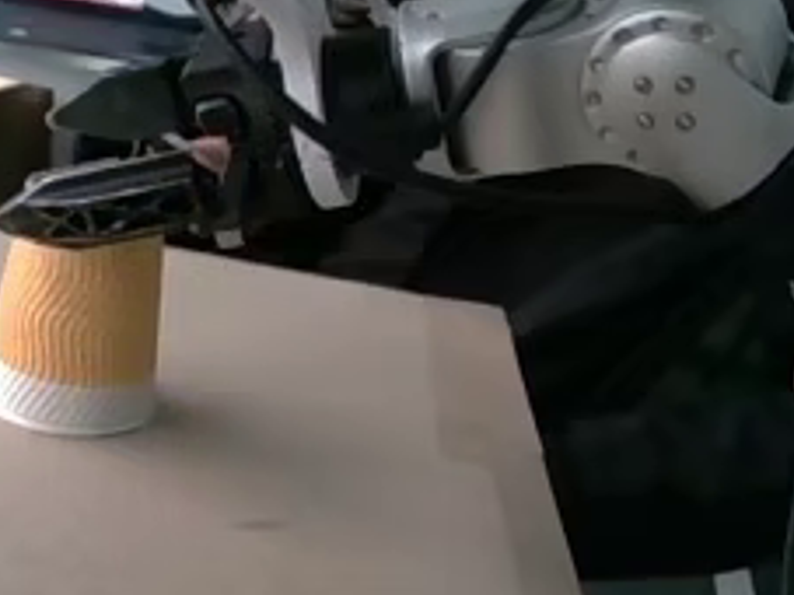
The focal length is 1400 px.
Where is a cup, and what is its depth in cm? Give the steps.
Location: (71, 355)
Opposite edges: (62, 431), (72, 250)
Size in pixels = sqrt((72 - 62)^2 + (431 - 250)^2) = 181 px
Real size: about 6.3 cm
Depth = focal length * real size / size in pixels = 1400 * 6.3 / 181 = 48.7 cm
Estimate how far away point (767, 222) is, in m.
0.426
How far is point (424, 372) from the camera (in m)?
0.611
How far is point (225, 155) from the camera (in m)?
0.474
